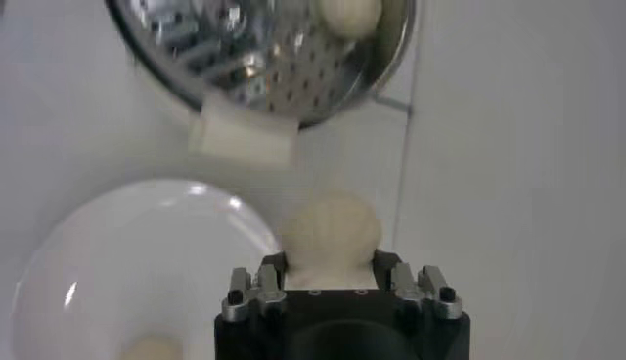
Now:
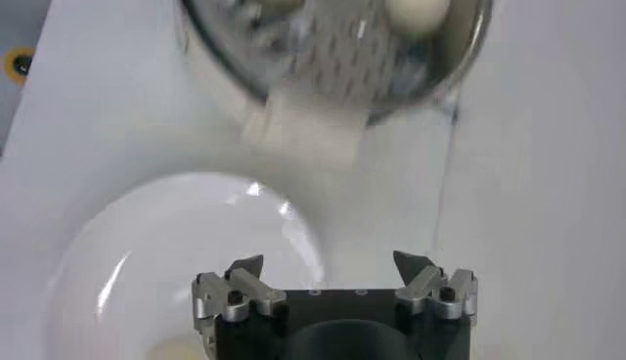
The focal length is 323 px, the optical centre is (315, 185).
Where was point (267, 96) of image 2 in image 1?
[205, 104]
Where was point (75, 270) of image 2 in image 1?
[41, 274]
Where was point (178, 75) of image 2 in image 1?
[135, 86]
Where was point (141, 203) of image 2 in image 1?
[103, 208]
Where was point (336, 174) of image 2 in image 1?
[295, 173]
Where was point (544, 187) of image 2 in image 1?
[499, 176]
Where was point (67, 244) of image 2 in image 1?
[32, 249]
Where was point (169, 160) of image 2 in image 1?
[130, 167]
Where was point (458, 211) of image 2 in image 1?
[416, 203]
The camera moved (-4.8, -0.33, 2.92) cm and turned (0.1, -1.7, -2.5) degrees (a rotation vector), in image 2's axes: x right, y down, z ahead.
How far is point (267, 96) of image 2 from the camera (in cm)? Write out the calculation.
Same point in image 1: (205, 104)
Lens distortion: small
With the camera's turn undone = (205, 104) rotated by (-0.1, 1.7, 2.5) degrees = (219, 101)
Disparity in x = 219 − 267 = -48 px
Pixels from centre = 219 − 315 = -96 px
Depth = (focal length × move right − pixels from centre × move ahead) / disparity = (323 × (-4.8) − (-96) × 2.92) / (-48) = (-1550.4 − (-280.32)) / (-48) = -1270.08 / (-48) = 26.5 cm
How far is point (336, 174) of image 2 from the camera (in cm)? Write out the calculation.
Same point in image 1: (295, 173)
Lens distortion: small
With the camera's turn undone = (295, 173) rotated by (-0.1, 1.7, 2.5) degrees = (305, 173)
Disparity in x = 305 − 336 = -31 px
Pixels from centre = 305 − 315 = -10 px
Depth = (focal length × move right − pixels from centre × move ahead) / disparity = (323 × (-4.8) − (-10) × 2.92) / (-31) = (-1550.4 − (-29.2)) / (-31) = -1521.2 / (-31) = 49.1 cm
